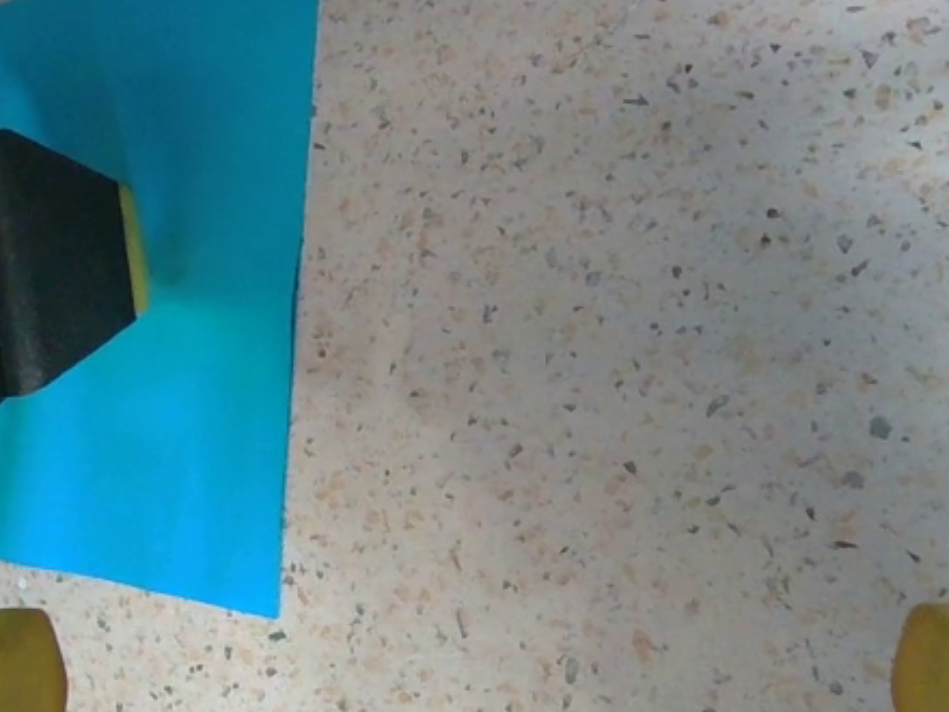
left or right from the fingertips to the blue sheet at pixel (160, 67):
Left.
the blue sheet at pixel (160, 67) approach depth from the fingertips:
0.199 m.
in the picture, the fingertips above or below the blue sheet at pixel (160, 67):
Below.
